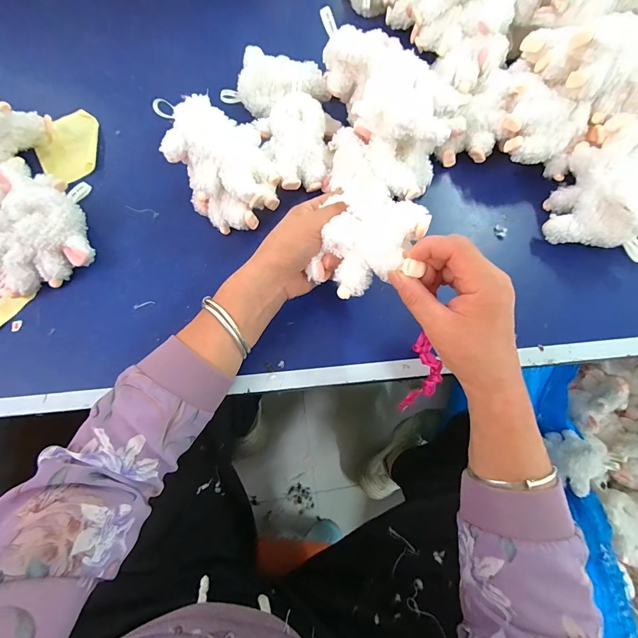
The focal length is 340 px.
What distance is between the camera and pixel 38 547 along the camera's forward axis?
0.703ft

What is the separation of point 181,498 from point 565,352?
47.1 cm

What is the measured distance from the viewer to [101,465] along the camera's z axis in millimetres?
272

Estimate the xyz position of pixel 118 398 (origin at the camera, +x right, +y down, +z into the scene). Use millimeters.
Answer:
(-174, 69, 296)

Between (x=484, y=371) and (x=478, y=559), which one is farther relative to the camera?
(x=478, y=559)

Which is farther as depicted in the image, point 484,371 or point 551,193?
point 551,193

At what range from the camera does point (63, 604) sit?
214mm

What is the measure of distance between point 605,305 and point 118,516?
0.519 metres

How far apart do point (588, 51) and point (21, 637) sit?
66.0 centimetres

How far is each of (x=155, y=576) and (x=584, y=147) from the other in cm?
68.9

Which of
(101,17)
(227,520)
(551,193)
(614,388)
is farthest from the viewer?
(614,388)

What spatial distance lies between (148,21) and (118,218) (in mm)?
383

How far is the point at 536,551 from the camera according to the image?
0.258 metres

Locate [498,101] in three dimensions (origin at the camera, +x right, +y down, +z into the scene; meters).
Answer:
(0.216, -0.261, 0.409)

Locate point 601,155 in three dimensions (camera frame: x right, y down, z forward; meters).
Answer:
(0.305, -0.177, 0.368)

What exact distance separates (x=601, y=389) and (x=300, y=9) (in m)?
0.934

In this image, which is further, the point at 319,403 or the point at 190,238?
the point at 319,403

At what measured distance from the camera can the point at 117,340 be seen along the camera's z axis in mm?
387

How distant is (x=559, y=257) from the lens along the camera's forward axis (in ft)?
1.319

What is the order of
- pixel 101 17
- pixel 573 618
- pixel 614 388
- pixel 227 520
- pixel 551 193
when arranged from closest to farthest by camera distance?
1. pixel 573 618
2. pixel 551 193
3. pixel 227 520
4. pixel 101 17
5. pixel 614 388

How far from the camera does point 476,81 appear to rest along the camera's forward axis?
421mm

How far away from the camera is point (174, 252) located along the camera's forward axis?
416 millimetres

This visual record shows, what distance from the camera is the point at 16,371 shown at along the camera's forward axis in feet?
1.221
